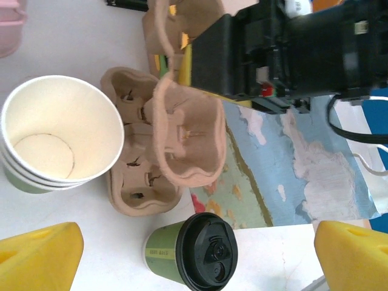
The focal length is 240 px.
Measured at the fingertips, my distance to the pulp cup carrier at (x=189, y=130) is 19cm.
